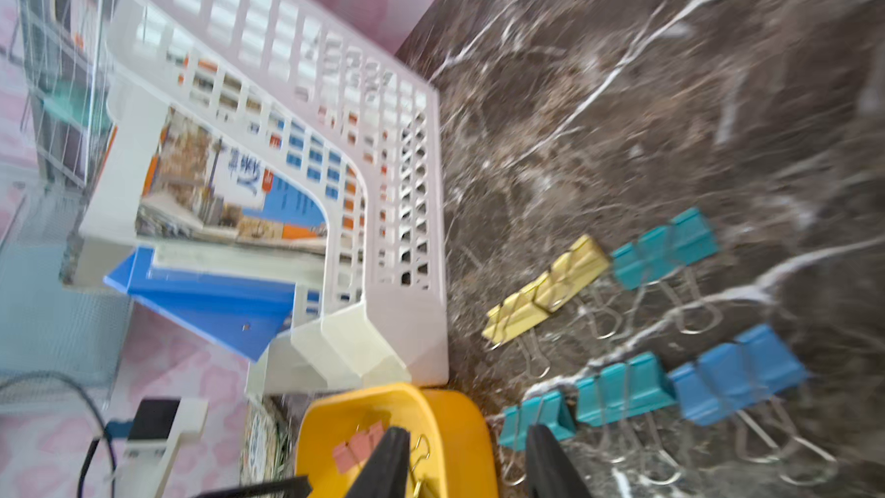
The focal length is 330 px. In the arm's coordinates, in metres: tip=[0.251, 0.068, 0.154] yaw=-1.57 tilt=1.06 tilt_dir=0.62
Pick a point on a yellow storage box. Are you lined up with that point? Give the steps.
Yellow storage box: at (462, 436)
Where the gripper would land, going straight down: (639, 415)
Error right in the image ≈ -0.109 m
Error up in the image ≈ -0.018 m
Image right, in the arm's axes = (cos(yaw), sin(yaw)) = (cos(-1.57), sin(-1.57)) = (0.001, -1.000)
Image up, in the arm's axes = (-sin(yaw), cos(yaw)) = (1.000, 0.001)
Move = error right × image right + error up × image up = -0.109 × (0.001, -1.000) + (-0.018) × (1.000, 0.001) = (-0.018, 0.109) m
Goal = tip + move = (0.251, 0.068) + (-0.018, 0.109) = (0.233, 0.177) m
Length of the move = √((-0.018)² + 0.109²) = 0.110 m
Lined up (within 0.02 m)? 0.110 ≥ 0.02, so no
